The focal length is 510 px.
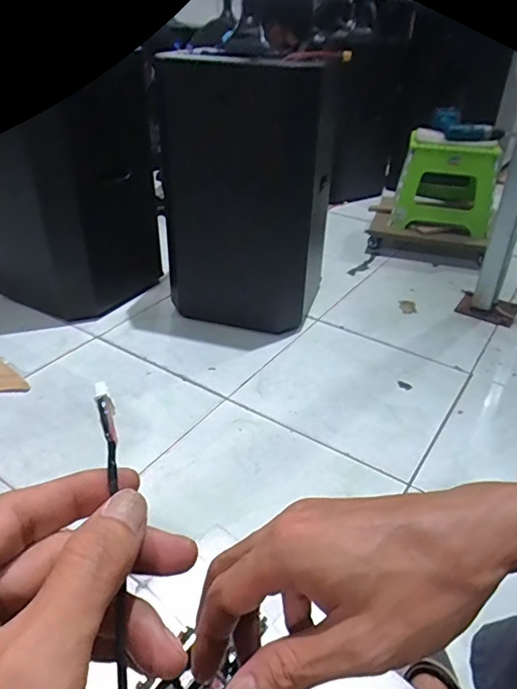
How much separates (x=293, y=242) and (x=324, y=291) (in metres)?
0.324

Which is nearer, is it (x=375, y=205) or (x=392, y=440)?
(x=392, y=440)

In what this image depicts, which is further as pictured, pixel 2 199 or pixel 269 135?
pixel 2 199

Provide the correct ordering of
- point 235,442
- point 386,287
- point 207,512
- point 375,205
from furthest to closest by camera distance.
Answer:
point 375,205 > point 386,287 > point 235,442 > point 207,512

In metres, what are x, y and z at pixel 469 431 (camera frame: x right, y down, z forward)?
(0.407, 0.169, 0.993)

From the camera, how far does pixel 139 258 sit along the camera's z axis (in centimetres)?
137.9

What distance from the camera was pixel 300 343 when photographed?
124.1cm

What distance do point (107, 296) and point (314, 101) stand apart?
0.652m

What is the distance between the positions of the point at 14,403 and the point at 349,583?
97.3 cm

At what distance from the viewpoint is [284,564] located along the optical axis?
204 mm

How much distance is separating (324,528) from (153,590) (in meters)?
0.239

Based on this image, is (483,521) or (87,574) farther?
(483,521)

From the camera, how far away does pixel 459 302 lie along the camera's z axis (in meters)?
1.416

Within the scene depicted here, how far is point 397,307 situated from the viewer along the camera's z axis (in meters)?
1.371

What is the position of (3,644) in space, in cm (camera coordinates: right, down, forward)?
(-6.2, 7.3, 12.6)

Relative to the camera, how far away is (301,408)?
1.043m

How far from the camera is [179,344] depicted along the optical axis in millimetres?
1197

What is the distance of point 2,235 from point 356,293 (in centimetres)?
89.5

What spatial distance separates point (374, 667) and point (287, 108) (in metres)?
0.997

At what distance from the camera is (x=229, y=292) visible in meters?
1.206

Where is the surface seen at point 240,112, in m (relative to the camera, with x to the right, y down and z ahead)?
(-0.036, -0.454, 1.009)

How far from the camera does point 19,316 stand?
1281 millimetres

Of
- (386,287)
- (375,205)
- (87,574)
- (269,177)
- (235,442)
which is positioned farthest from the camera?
(375,205)
